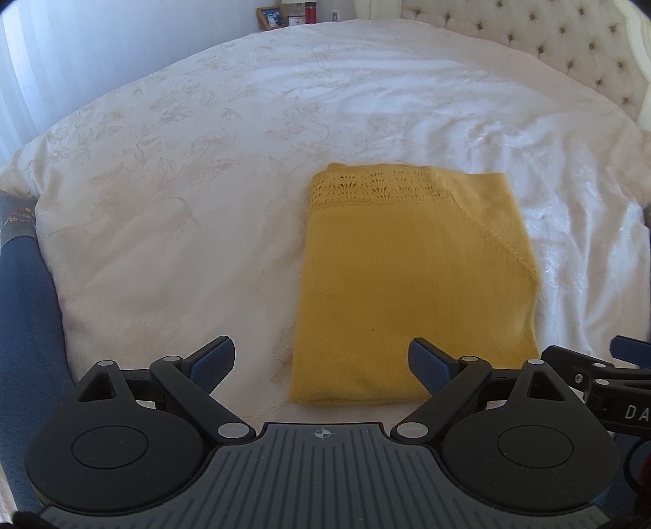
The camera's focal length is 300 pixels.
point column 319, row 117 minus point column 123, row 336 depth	20.4cm
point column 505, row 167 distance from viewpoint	35.7cm
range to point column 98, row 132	41.9cm
